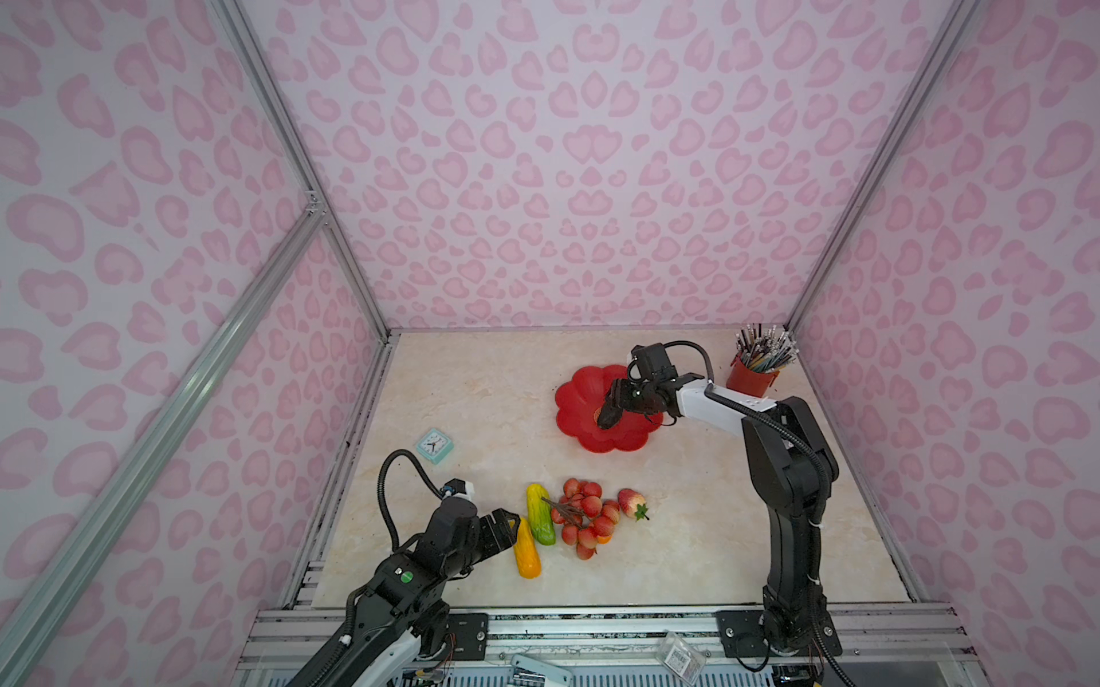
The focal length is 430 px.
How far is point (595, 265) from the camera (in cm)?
111.4
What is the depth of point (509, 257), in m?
1.090
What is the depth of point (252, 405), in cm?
78.4
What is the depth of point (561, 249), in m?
1.077
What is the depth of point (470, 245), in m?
1.067
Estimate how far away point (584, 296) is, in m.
1.185
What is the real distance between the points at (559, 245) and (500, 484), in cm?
58.8
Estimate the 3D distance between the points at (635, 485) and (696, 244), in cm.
60.6
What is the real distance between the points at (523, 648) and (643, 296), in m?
0.867
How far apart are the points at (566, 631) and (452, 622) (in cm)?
20.2
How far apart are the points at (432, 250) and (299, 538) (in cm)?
71.3
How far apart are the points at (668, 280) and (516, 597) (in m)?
0.834
